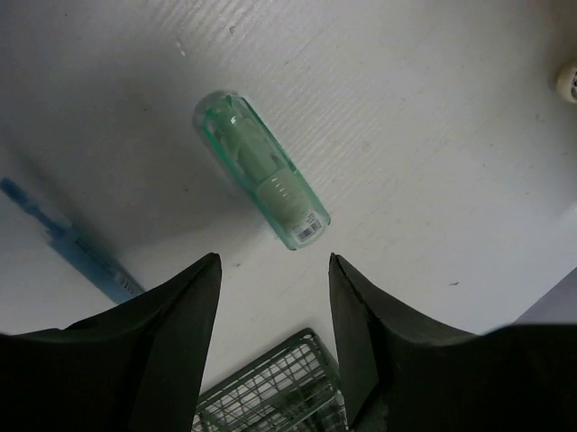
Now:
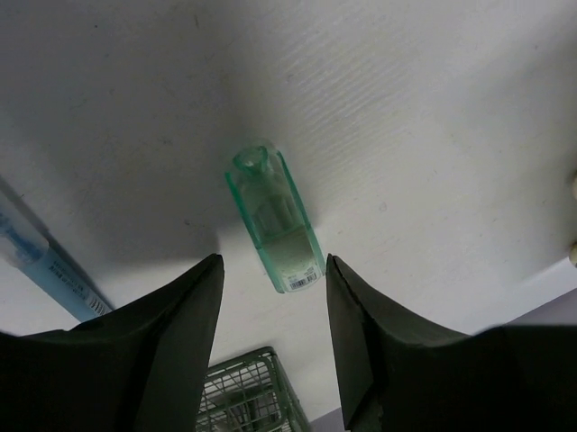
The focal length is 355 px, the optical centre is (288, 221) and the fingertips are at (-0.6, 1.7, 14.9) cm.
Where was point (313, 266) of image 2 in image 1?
[313, 213]
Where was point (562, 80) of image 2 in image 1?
out of view
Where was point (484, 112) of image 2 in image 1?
[427, 27]
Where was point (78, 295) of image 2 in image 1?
[106, 271]
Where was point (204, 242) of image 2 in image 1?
[208, 208]
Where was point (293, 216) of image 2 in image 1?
[276, 160]
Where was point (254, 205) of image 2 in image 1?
[234, 151]
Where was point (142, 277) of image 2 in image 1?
[160, 253]
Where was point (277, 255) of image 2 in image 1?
[272, 200]
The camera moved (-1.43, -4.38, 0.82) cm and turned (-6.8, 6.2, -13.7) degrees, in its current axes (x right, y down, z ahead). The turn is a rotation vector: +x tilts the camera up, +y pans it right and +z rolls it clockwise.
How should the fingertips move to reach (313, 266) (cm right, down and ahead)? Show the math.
Match in image 1: (313, 213)
Lens distortion: small
With the camera's turn undone = (313, 213) rotated by (6.8, -6.2, 13.7) degrees = (281, 173)
Disparity in y = 173 - 266 = -93 px
Pixels from centre = 173 - 221 = -48 px
Depth = (focal length * move down - pixels from centre * move ahead) / disparity = (355 * (-4.38) - (-48) * 0.82) / (-93) = (-1554.9 - (-39.36)) / (-93) = -1515.54 / (-93) = 16.3 cm
Right of the camera = (x - centre x) * depth / focal length = (313 - 288) * 16.3 / 355 = 1.1 cm
Down from the camera = (y - centre y) * depth / focal length = (266 - 221) * 16.3 / 355 = 2.1 cm
From the fingertips = (right, down, depth) - fingertips = (1.1, 2.1, 16.3) - (-0.6, 1.7, 14.9) = (1.7, 0.4, 1.4) cm
Between the fingers? maybe
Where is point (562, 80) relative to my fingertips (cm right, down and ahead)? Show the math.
Match in image 1: out of view, so can't triangulate
Depth ≈ 14.3 cm
Right of the camera ≈ 11.2 cm
Down from the camera ≈ -5.8 cm
From the fingertips = (right, down, depth) - fingertips = (11.2, -5.8, 14.3) - (-0.6, 1.7, 14.9) = (11.8, -7.5, -0.6) cm
Between the fingers? no
